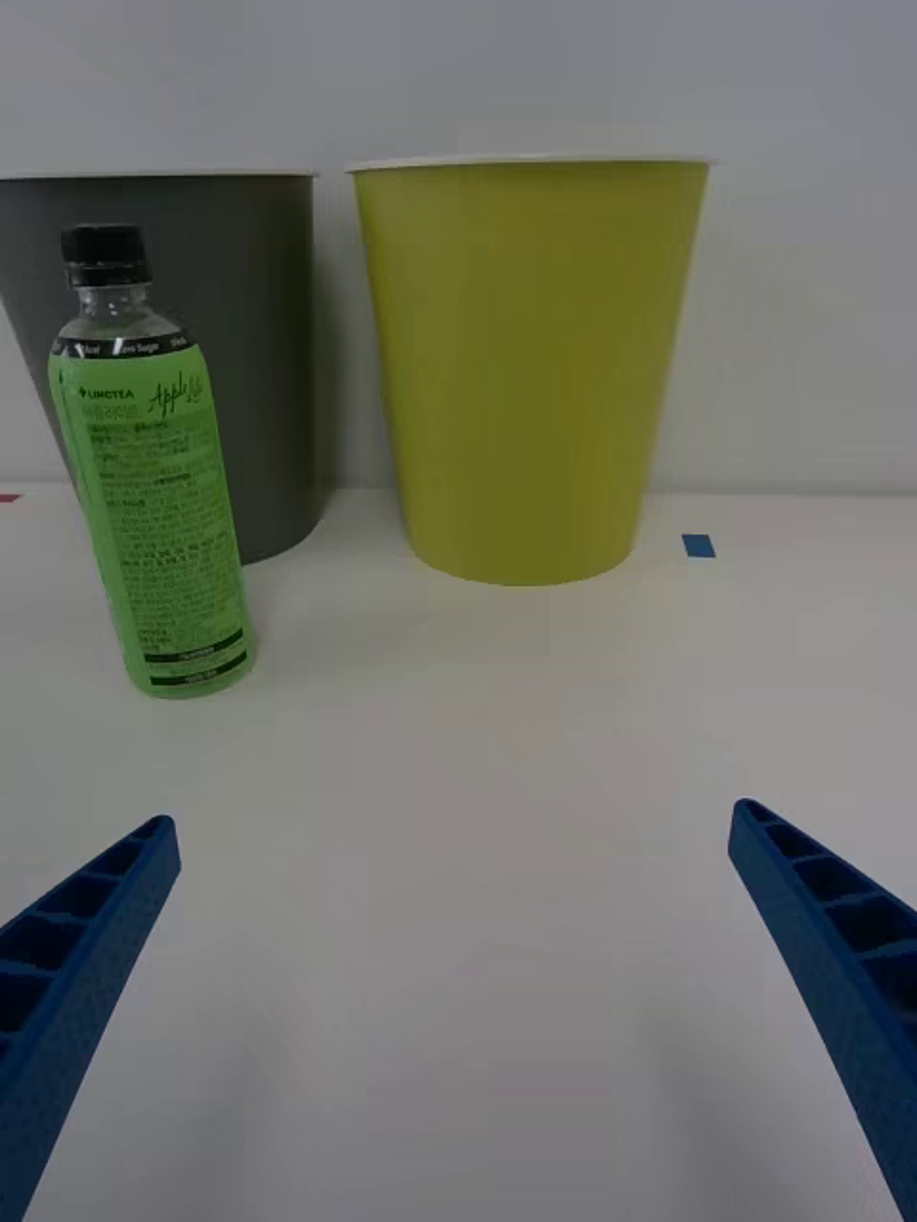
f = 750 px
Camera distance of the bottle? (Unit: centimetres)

30.3 centimetres

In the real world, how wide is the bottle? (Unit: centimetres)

6.2 centimetres

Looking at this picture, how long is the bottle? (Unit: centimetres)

20.6 centimetres

